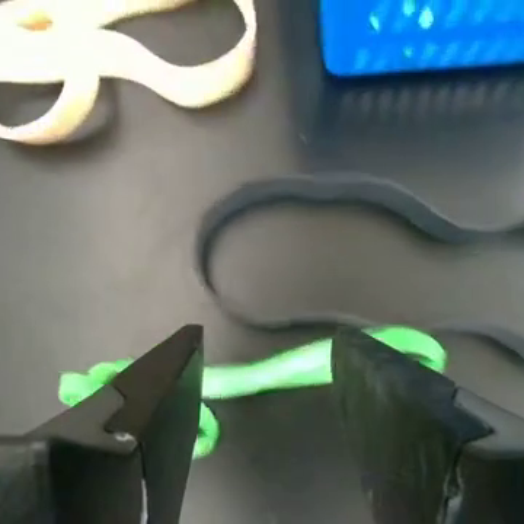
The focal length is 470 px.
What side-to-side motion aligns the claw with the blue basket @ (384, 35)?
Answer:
3.8 cm to the right
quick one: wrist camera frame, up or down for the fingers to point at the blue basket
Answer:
up
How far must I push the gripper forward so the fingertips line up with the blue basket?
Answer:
about 6.0 cm
